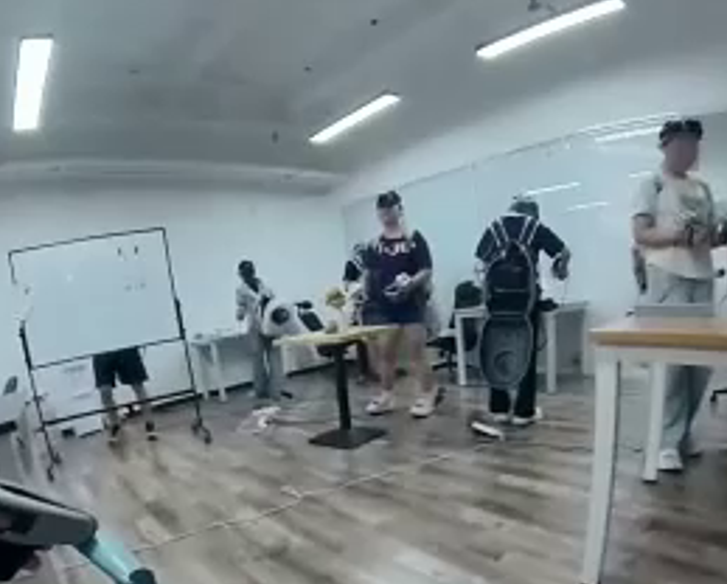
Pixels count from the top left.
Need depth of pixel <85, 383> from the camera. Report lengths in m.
3.854 m
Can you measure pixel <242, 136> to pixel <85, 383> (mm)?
3536 mm
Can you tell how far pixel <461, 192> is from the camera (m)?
5.270 m
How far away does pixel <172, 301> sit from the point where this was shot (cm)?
328.1 cm
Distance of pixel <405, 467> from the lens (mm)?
2145 mm
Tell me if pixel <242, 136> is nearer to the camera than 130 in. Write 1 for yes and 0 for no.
0
